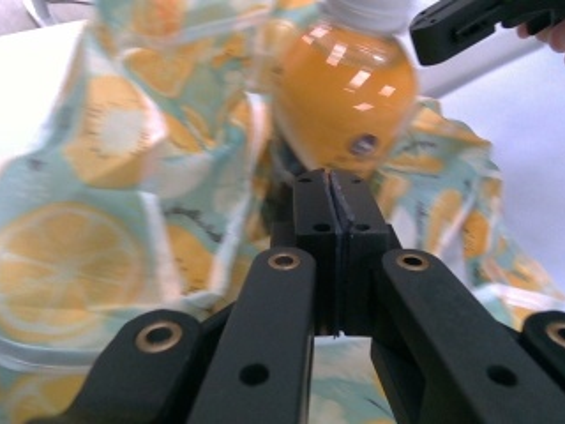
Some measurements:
Question: Which is nearer to the camera, would you say: point (x=191, y=46) or the bottle at (x=346, y=98)?
Answer: The bottle at (x=346, y=98).

Question: Point (x=336, y=327) closer than 0.14 m to the lens?
Answer: Yes.

Question: What's the depth of point (x=361, y=306) in this frame?
Answer: 0.087 m.

